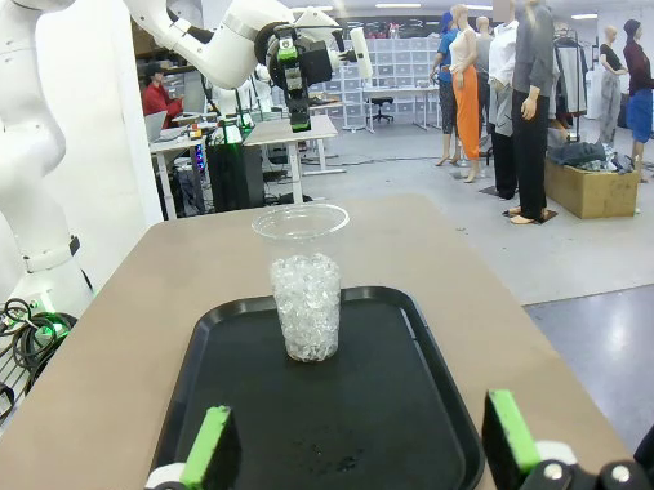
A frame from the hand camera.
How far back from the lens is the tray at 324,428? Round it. 37 cm.
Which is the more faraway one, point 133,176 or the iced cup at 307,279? Point 133,176.
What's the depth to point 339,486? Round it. 31 cm.
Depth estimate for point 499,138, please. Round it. 346 cm.
